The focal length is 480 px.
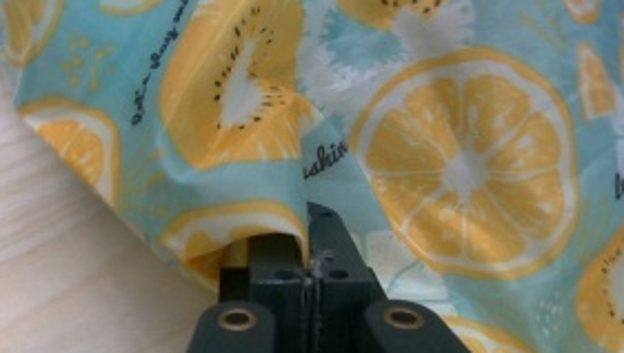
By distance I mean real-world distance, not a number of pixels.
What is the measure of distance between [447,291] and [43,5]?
0.394 ft

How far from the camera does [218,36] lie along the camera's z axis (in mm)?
96

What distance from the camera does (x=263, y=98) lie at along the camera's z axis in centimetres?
10.5

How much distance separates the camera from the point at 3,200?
0.126 meters

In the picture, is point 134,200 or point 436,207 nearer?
point 134,200

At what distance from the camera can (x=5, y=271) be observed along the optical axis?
11.5 cm

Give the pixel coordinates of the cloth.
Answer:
[447,140]

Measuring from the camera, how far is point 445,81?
16.1cm

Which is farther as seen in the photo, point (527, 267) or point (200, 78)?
point (527, 267)

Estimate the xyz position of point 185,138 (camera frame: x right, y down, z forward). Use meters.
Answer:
(-0.025, -0.007, 0.093)

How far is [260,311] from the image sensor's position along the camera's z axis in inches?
2.81

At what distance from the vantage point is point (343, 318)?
3.13 inches

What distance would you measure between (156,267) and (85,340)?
0.026 metres

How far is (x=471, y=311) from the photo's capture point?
12.7 cm

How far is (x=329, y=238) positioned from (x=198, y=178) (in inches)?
1.11

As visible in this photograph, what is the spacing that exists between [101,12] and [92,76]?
0.014 metres

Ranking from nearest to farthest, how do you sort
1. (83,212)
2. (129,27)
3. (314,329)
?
(314,329) < (129,27) < (83,212)

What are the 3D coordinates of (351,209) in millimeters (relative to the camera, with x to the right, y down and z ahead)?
(10, 9, 129)
